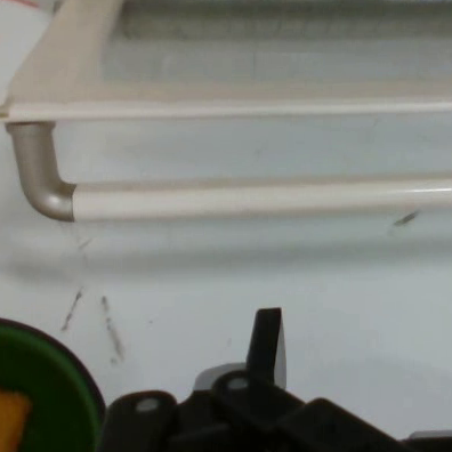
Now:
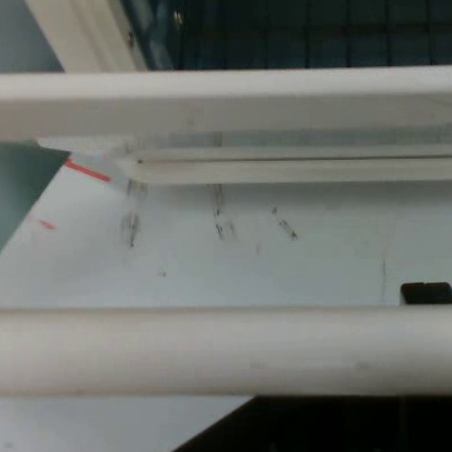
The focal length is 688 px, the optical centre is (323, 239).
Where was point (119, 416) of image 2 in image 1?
[58, 152]
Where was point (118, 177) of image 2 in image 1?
[45, 3]
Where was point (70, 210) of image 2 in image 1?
[7, 24]
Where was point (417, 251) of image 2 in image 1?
[279, 53]
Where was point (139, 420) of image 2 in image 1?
[75, 154]
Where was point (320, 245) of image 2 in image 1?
[208, 48]
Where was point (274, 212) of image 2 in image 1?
[172, 27]
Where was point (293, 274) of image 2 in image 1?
[188, 66]
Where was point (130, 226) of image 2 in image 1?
hidden
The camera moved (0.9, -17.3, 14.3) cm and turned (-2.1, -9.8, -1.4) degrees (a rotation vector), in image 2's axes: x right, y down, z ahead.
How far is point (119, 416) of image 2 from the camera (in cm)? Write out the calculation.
Same point in image 1: (58, 152)
Lens distortion: small
Corrected for the turn = (58, 152) rotated by (2.1, 9.8, 1.4) degrees = (187, 126)
Parallax in y = 126 - 416 = -290 px
Pixels from centre = 126 - 239 = -113 px
Depth = (focal length × move down - pixels from centre × move ahead) / parallax = (688 × (-17.3) - (-113) × 14.3) / (-290) = (-11902.4 - (-1615.9)) / (-290) = -10286.5 / (-290) = 35.5 cm
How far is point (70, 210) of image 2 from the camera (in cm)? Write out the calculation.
Same point in image 1: (7, 24)
Lens distortion: small
Corrected for the turn = (7, 24) rotated by (2.1, 9.8, 1.4) degrees = (143, 4)
Parallax in y = 4 - 210 = -206 px
Pixels from centre = 4 - 239 = -235 px
Depth = (focal length × move down - pixels from centre × move ahead) / parallax = (688 × (-17.3) - (-235) × 14.3) / (-206) = (-11902.4 - (-3360.5)) / (-206) = -8541.9 / (-206) = 41.5 cm
